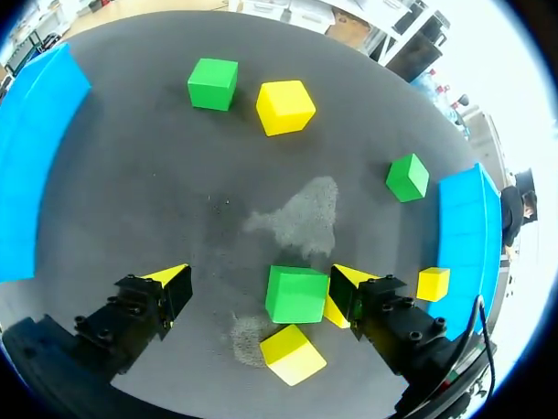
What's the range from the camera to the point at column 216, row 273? I'd say 11.3 centimeters.
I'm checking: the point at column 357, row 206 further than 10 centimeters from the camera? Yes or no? yes
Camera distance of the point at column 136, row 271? Close to 9.9 centimeters.
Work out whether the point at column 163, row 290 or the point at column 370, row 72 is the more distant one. Looks like the point at column 370, row 72.
